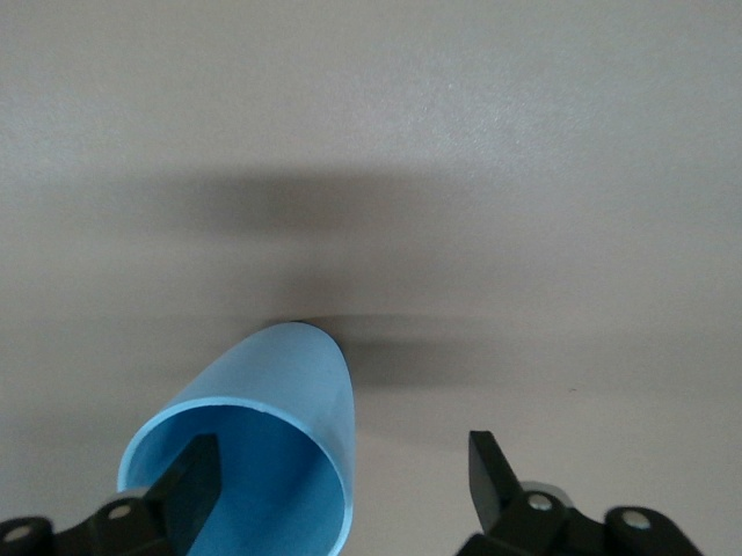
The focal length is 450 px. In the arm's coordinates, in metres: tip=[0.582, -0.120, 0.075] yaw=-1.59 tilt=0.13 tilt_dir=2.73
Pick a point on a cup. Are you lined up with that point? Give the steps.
Cup: pixel (273, 394)
Going straight down, the gripper lands at: (344, 442)
Gap right in the image ≈ -0.021 m
Gap up in the image ≈ 0.025 m
Image right, in the arm's axes = (cos(yaw), sin(yaw)) = (cos(-1.59), sin(-1.59)) = (-0.019, -1.000)
Image up, in the arm's axes = (-sin(yaw), cos(yaw)) = (1.000, -0.019)
Move = gap right · image right + gap up · image up = -0.021 · (-0.019, -1.000) + 0.025 · (1.000, -0.019) = (0.025, 0.021) m
Goal = tip + move = (0.582, -0.120) + (0.025, 0.021) = (0.607, -0.099) m
Distance to move = √(0.025² + 0.021²) = 0.033 m
Lined up (within 0.02 m)? 0.033 ≥ 0.02, so no
